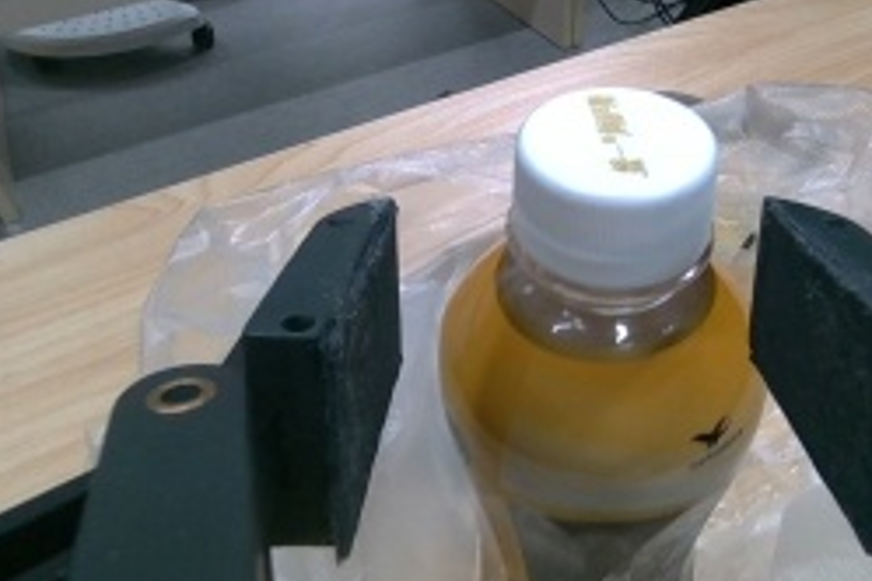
I'd like the distance from the camera to the white cap. Measure in meters. Round it. -> Its depth is about 0.10 metres.
Teleop here, how wide is the white cap so I can set the jaws (meters)? Round it. -> Approximately 0.03 metres.
Kindly provide the distance between the white cap @ <614, 169> and the bottle @ <604, 393>. Measure in meters. Round it. -> I'd say 0.04 metres.
